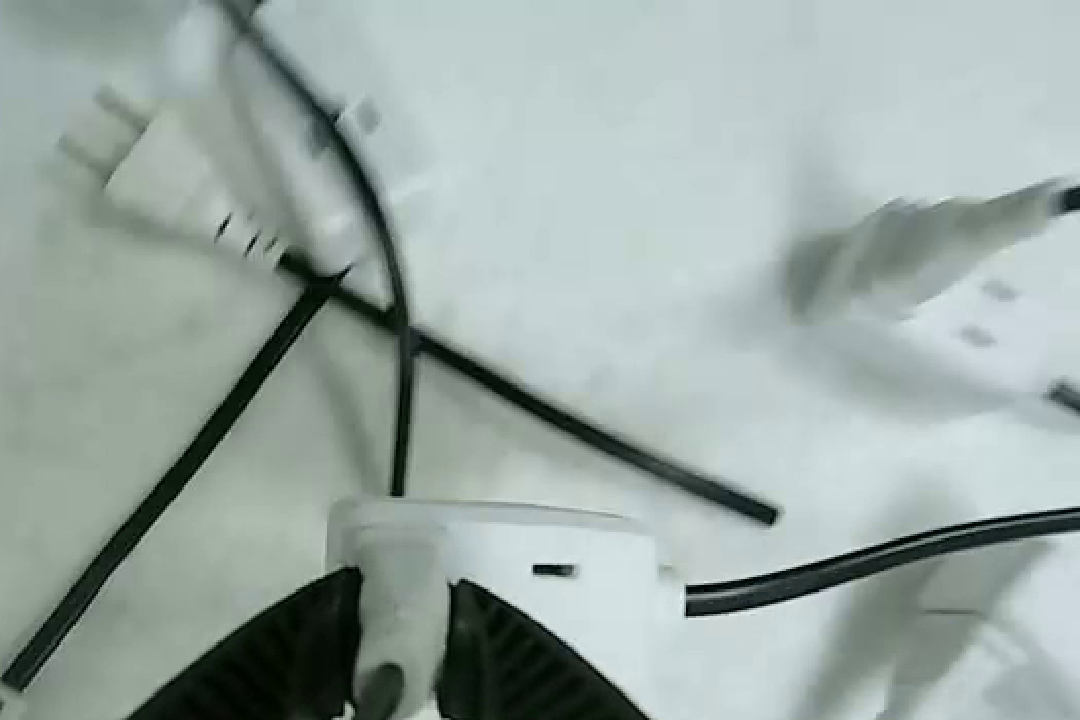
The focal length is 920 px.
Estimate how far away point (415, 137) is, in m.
0.205
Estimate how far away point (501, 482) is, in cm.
20.3
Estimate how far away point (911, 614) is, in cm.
20.8
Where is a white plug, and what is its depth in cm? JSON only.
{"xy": [905, 296], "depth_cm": 19.6}
